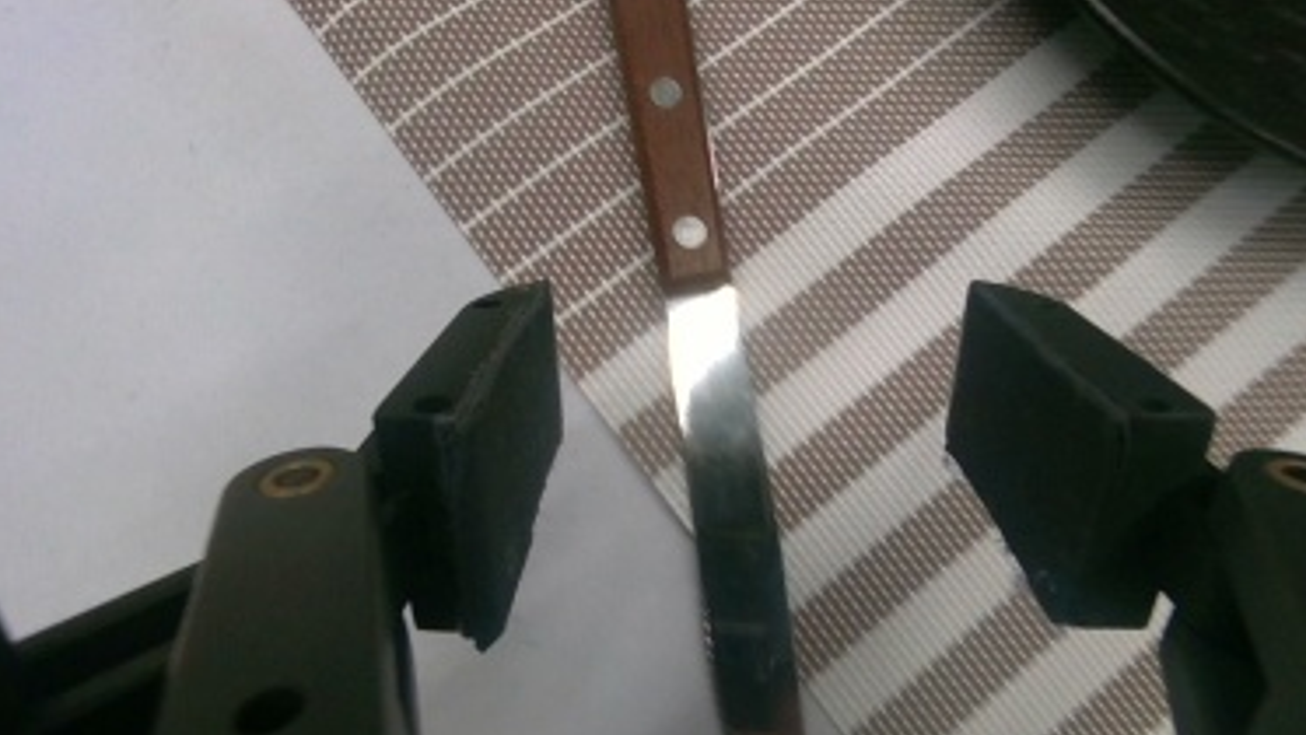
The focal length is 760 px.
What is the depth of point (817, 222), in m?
0.15
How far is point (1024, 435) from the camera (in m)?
0.09
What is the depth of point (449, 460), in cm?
7.6
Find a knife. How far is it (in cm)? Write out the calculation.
Location: (740, 561)
Opposite edges: (680, 417), (753, 406)
Apparent span = √((753 − 680)² + (417 − 406)²) = 74 px
Actual span ≈ 1.3 cm
Depth = focal length × actual span / apparent span = 760 × 1.3 / 74 = 13.4 cm
